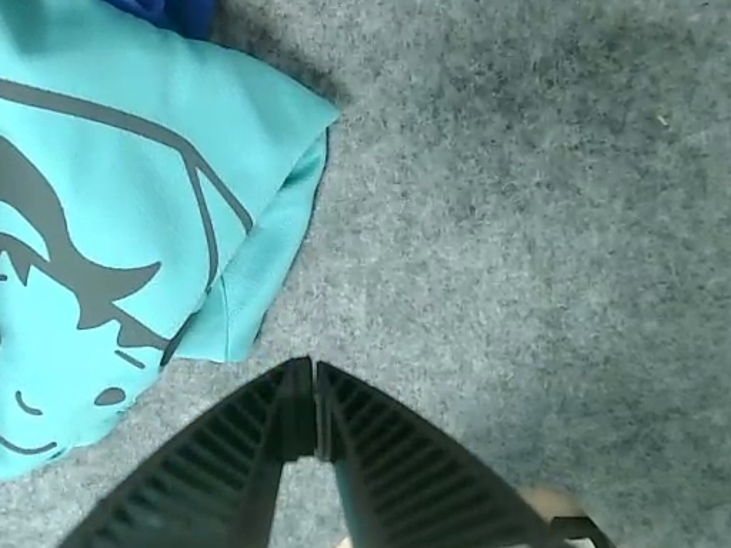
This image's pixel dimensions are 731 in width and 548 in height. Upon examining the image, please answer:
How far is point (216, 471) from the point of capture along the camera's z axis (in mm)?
96

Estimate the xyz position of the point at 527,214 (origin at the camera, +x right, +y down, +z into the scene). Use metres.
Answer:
(0.054, -0.020, 0.216)

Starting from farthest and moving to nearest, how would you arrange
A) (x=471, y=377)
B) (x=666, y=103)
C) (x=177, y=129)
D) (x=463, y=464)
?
(x=471, y=377)
(x=666, y=103)
(x=177, y=129)
(x=463, y=464)

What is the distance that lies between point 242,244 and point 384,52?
7.7cm

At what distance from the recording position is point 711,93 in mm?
206

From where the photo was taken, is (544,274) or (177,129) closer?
(177,129)

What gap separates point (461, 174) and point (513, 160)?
0.68 inches

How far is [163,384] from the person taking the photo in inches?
9.23

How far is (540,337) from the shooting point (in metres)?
0.225

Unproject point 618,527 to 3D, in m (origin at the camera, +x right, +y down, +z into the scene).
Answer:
(0.092, 0.092, 0.240)

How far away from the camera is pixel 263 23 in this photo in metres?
0.205

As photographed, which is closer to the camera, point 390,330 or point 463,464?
point 463,464

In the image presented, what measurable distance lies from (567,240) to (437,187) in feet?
0.155

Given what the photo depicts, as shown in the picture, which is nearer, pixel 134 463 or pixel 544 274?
pixel 544 274

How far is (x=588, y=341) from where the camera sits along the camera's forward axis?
225 millimetres

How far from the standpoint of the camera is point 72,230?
0.168 meters

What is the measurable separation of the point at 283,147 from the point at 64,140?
0.058 metres

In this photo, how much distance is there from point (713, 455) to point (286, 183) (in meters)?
0.178

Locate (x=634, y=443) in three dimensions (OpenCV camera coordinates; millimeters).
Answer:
(96, 60, 233)

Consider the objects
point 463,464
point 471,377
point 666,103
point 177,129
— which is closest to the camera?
point 463,464

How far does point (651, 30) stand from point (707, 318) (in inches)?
3.81

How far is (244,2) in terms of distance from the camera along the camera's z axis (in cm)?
20.4

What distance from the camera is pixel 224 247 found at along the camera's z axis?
18.2cm
